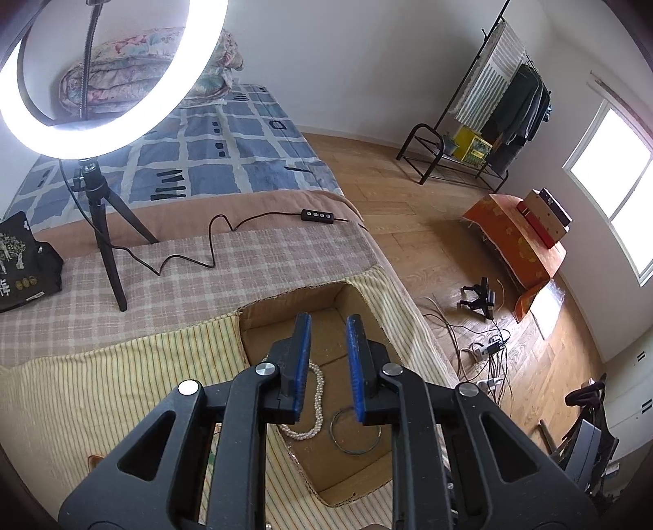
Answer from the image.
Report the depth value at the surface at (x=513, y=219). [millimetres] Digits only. 1205
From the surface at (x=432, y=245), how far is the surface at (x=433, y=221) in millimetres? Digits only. 234
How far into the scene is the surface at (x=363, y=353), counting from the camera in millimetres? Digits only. 88
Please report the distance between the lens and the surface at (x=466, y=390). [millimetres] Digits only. 61
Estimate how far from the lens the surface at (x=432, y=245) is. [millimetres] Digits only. 1194
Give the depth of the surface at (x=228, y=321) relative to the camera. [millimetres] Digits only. 311
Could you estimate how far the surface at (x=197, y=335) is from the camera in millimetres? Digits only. 282
